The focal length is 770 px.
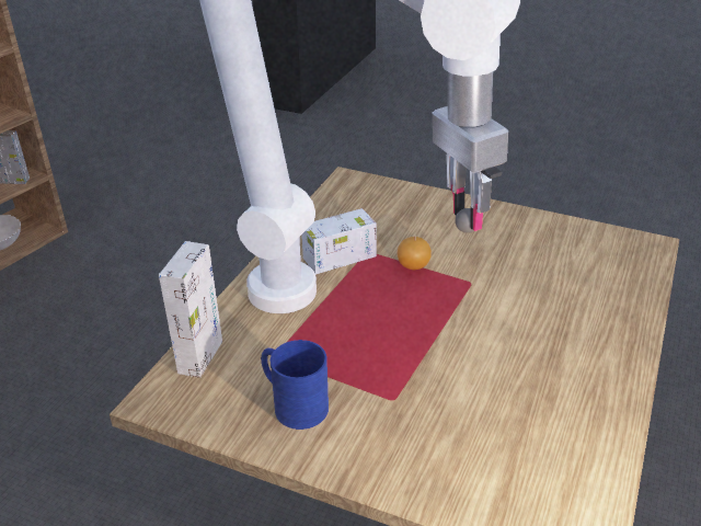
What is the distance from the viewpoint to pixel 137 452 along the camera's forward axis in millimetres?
1895

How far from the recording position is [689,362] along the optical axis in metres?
2.124

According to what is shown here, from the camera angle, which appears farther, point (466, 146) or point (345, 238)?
point (345, 238)

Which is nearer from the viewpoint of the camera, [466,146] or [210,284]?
[466,146]

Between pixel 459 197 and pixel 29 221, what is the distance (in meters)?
2.033

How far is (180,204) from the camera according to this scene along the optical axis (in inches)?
110.87

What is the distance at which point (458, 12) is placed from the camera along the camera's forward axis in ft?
2.905

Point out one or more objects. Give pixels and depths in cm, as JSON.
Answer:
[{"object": "box", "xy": [192, 308], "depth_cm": 113.3}, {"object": "mug", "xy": [298, 393], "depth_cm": 107.4}]

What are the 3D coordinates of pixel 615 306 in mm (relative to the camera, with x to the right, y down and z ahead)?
(460, 75, 1334)

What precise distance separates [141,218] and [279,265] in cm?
158.1

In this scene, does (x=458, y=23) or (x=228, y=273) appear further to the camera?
(x=228, y=273)

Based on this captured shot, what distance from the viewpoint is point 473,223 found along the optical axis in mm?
1083

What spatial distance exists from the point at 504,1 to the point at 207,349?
26.52 inches

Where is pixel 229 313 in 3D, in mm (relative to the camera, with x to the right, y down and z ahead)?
(-207, 87, 1328)

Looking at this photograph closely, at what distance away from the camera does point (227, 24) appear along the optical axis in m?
1.078

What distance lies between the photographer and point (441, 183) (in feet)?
9.590

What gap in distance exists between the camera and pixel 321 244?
1383 mm

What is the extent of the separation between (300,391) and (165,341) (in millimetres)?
1235
